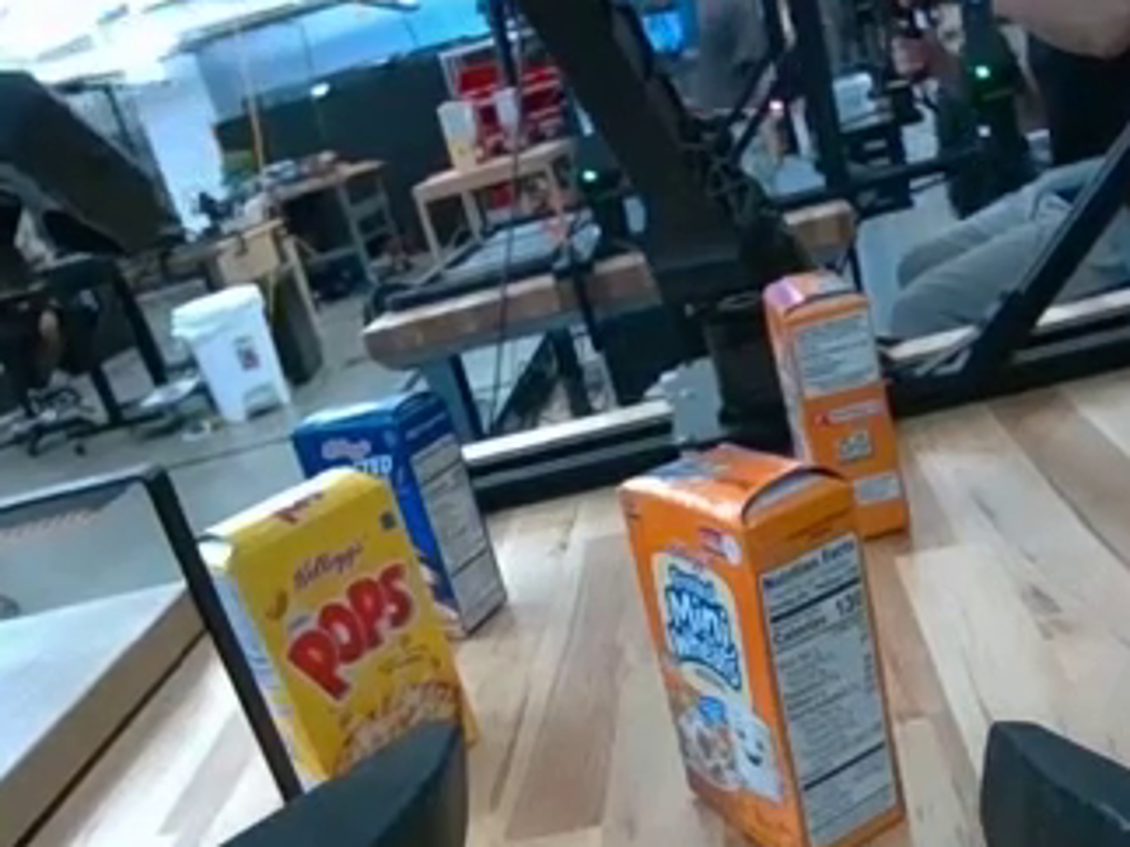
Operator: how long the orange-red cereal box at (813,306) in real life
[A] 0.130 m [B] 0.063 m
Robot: [A]
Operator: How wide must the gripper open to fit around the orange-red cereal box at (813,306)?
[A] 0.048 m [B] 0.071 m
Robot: [A]
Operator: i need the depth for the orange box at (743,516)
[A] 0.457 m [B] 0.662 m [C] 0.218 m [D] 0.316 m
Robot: [D]
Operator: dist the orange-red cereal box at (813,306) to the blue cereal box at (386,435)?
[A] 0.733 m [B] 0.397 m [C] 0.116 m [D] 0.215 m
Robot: [D]
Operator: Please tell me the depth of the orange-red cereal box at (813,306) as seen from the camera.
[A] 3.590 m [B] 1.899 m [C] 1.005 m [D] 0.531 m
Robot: [D]
